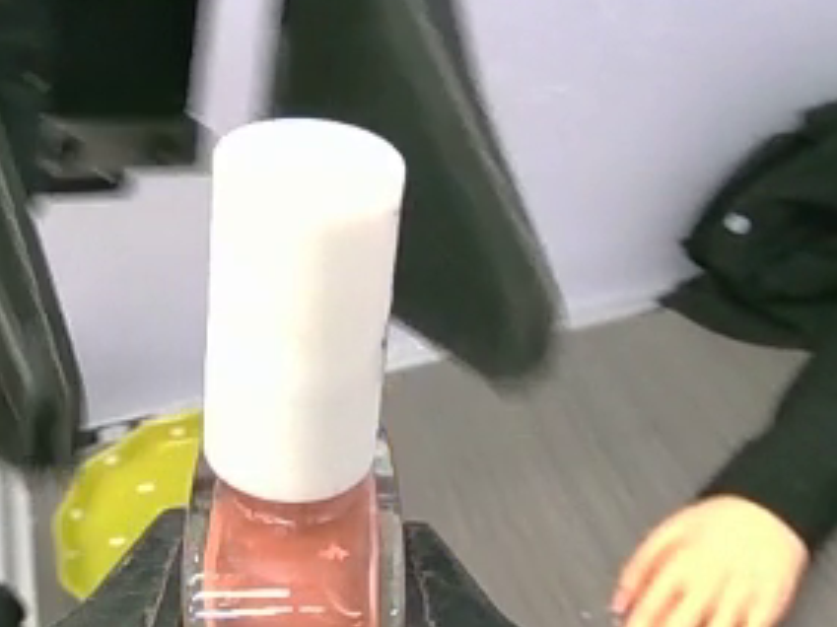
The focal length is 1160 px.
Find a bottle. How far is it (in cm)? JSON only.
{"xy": [294, 527], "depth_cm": 10.5}
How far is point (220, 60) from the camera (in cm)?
73.1
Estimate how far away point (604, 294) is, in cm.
93.0
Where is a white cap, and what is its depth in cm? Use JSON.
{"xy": [306, 193], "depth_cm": 8.9}
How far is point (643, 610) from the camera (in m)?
0.645
